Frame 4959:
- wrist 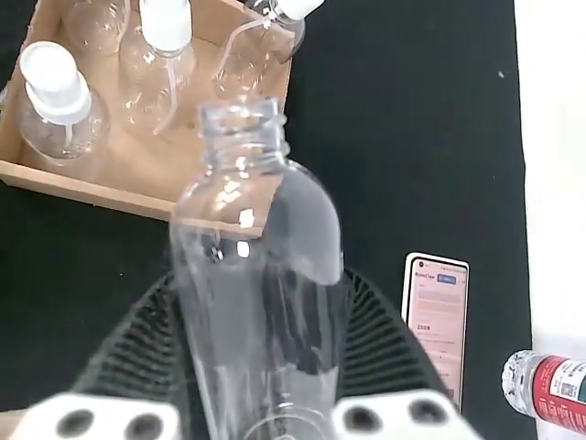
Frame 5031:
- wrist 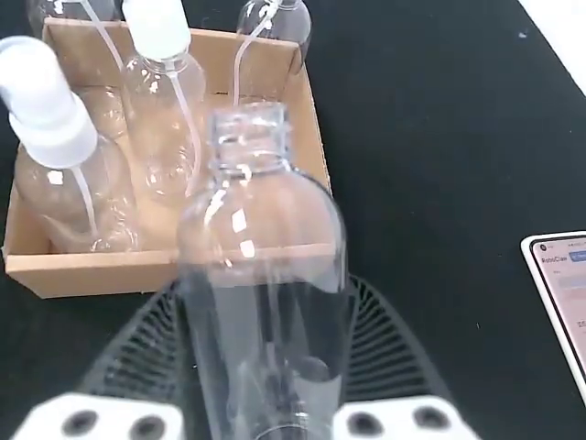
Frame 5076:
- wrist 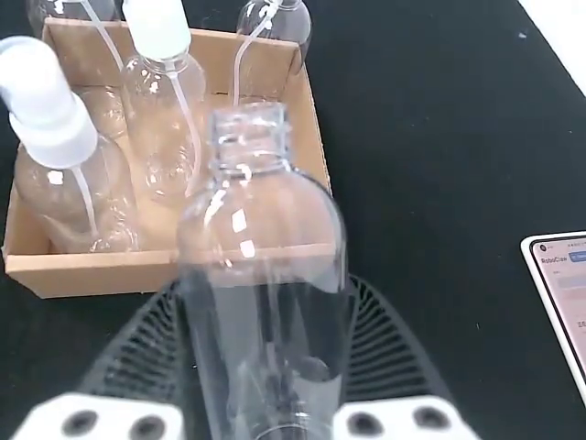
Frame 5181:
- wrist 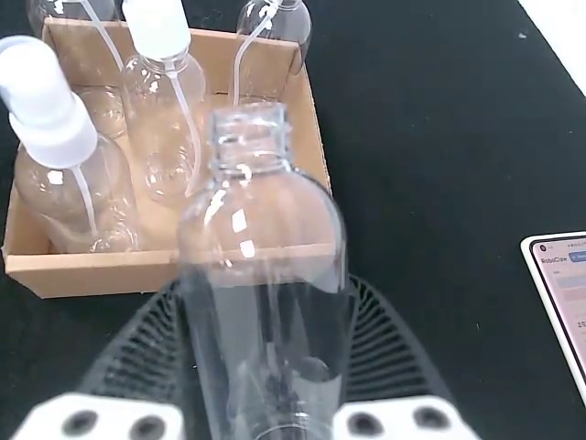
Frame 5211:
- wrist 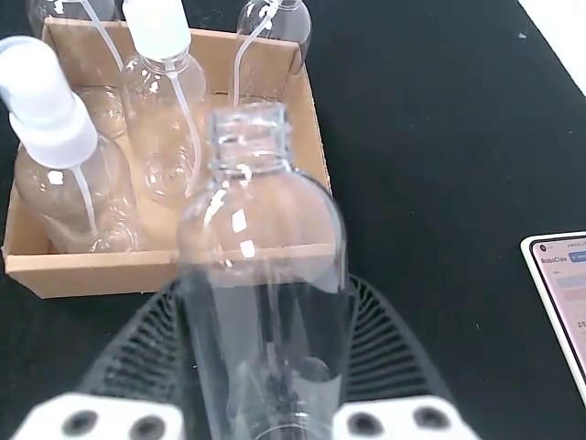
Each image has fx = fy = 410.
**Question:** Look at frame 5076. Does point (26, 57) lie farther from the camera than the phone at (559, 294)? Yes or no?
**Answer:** No

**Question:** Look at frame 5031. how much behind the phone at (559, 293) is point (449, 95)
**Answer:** Around 2.7 inches

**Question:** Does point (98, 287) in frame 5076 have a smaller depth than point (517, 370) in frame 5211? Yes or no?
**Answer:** Yes

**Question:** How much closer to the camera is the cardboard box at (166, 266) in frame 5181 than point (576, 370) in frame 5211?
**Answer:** 2.6 inches

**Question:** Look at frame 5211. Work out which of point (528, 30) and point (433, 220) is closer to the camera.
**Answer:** Point (433, 220)

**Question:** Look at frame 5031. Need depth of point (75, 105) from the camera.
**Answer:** Around 5.5 inches

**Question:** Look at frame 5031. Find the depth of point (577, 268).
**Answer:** Around 11.9 inches

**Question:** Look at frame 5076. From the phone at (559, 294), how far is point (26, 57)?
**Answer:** Around 13.1 inches

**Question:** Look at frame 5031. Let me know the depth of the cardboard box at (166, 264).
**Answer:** Around 7.8 inches

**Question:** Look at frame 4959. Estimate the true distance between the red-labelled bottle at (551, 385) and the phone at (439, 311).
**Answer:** Around 5.1 inches

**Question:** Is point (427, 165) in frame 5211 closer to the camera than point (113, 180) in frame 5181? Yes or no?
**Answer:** No

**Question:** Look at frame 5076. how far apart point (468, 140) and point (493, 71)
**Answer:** Around 3.8 inches

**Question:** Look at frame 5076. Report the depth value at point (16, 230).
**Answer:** Around 7.5 inches

